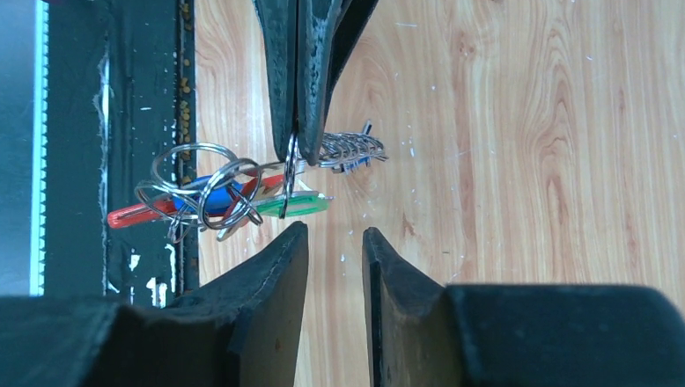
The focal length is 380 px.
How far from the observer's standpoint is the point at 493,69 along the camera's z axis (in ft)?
1.268

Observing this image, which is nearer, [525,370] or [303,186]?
[525,370]

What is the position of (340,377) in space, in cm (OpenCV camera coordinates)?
(-0.2, 17.8, 36.6)

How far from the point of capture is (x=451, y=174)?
38.0 centimetres

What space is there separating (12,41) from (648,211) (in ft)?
2.154

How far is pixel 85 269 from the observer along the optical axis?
35.3 centimetres

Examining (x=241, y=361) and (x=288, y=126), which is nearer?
(x=241, y=361)

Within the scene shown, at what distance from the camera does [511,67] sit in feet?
1.272

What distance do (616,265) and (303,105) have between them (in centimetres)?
42.1

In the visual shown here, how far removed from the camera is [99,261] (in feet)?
1.161

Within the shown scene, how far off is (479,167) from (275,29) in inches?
12.85

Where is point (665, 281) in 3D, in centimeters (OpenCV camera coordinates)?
(34.0, 9.3, 38.9)

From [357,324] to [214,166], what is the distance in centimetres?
20.7

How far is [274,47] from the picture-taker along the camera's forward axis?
0.322 feet

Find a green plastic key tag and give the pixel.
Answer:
(295, 208)

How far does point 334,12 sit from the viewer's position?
95 millimetres

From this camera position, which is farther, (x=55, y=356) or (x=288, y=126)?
(x=288, y=126)

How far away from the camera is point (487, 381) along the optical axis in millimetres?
29
